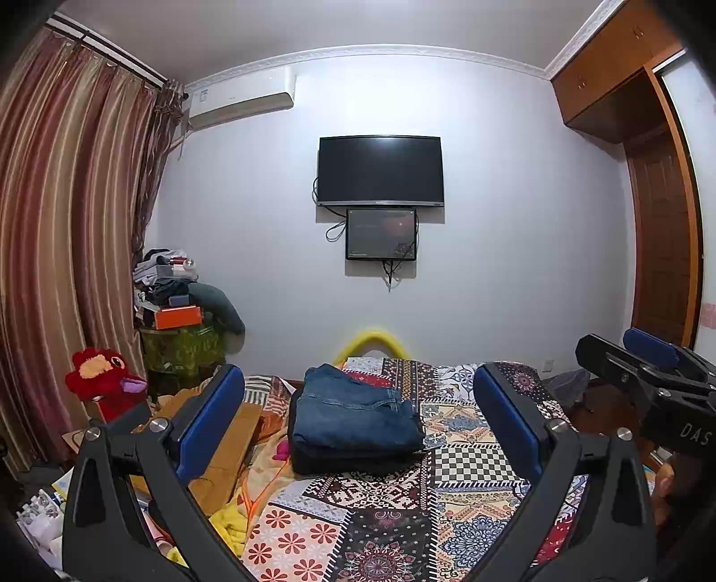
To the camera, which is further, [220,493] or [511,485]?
[220,493]

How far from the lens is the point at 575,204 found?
1403 mm

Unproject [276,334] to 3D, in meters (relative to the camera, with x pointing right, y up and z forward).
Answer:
(-0.513, -0.280, 1.635)

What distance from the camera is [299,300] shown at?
1.603 meters

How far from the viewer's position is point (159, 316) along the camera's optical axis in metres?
1.118

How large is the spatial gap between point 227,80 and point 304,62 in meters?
0.573

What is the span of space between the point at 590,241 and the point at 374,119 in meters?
1.696

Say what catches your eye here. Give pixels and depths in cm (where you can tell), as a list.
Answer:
- folded black garment (349, 464): 44.3 cm
- red plush toy (105, 376)
- patchwork bed cover (470, 475): 40.5 cm

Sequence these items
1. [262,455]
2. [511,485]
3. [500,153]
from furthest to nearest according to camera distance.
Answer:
[500,153] > [262,455] > [511,485]

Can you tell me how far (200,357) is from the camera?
4.390 ft

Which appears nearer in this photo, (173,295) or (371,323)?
(173,295)

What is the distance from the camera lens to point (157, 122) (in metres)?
1.297

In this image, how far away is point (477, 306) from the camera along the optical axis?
5.023 ft

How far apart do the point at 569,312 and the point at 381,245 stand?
4.538 ft

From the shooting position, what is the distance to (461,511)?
1.083 ft

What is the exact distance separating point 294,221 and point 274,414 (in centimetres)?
108.3

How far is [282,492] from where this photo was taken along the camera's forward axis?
0.360 metres

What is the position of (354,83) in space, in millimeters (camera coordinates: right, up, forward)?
(-36, 1341, 1433)
